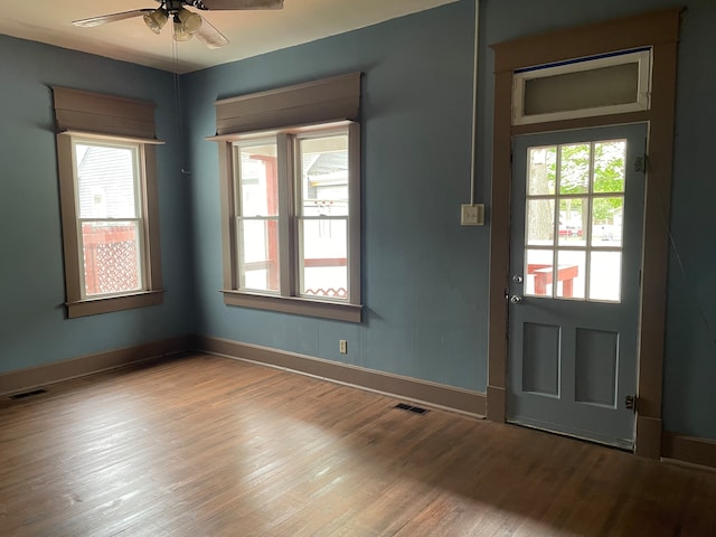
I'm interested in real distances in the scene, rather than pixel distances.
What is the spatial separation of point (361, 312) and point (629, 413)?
201 cm

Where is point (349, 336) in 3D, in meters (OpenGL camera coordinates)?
(-0.07, -0.57, -4.22)

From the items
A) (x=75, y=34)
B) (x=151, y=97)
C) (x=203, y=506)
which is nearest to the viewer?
(x=203, y=506)

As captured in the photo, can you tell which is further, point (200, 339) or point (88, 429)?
point (200, 339)

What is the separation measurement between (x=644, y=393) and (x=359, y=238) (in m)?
2.23

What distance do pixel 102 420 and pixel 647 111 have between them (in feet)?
13.2

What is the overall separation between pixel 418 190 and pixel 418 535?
230 cm

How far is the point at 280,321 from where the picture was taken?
470 cm

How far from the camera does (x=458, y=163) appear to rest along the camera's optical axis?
3.51m

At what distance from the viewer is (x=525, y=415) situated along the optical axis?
3.38 meters

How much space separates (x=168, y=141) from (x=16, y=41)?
145 centimetres

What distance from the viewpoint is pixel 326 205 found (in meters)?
4.35

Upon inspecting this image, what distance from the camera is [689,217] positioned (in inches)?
109

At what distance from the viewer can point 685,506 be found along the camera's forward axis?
2439mm

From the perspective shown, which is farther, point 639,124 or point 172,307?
point 172,307

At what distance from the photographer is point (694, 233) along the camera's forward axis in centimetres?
276

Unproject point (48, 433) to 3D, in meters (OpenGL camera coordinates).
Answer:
(-2.05, -1.09, -3.33)

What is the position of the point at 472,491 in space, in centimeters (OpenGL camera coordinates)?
(59, -116, -261)

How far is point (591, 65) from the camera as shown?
3.01 meters

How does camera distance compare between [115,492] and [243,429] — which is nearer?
[115,492]

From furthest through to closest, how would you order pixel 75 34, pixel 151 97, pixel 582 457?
1. pixel 151 97
2. pixel 75 34
3. pixel 582 457

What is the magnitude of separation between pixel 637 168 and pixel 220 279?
3824 millimetres

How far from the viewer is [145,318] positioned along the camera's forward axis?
5031mm
